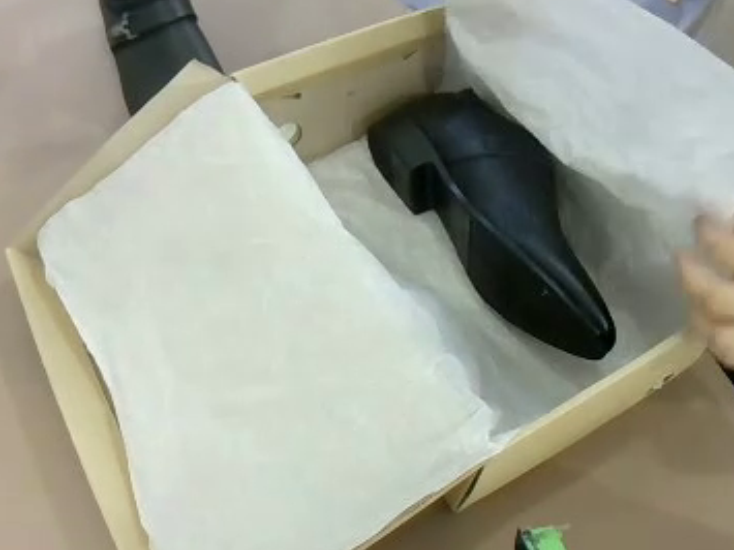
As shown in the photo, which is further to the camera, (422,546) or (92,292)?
(92,292)

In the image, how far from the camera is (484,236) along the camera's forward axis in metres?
0.518

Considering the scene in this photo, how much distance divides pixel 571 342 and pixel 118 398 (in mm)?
320

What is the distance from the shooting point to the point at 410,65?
2.027 ft

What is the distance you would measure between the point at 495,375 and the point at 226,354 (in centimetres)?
19.6

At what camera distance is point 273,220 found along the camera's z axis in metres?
0.476

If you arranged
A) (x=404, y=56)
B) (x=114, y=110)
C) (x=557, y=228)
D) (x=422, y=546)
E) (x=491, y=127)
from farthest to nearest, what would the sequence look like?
(x=114, y=110) > (x=404, y=56) > (x=491, y=127) > (x=557, y=228) > (x=422, y=546)

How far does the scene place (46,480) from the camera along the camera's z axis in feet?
1.555

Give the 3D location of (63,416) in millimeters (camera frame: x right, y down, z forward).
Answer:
(-218, 101, 501)

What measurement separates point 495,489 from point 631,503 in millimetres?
101

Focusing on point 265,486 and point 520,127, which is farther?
point 520,127

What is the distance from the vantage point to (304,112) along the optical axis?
59.7 cm

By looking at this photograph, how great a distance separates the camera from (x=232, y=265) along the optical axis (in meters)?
0.481

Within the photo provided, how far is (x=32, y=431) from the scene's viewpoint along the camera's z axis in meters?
0.494

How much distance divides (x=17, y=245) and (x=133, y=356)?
141 mm

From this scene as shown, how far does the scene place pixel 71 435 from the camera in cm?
45.0

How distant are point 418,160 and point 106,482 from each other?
1.057 ft

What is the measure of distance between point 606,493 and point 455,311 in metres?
0.176

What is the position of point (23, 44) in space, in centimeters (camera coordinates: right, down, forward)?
(-37.2, -25.8, 73.6)

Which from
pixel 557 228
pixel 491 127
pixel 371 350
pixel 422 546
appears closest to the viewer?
pixel 371 350

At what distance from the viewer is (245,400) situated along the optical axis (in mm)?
450

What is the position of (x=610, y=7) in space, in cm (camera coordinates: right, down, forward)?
(15.0, -16.4, 42.3)
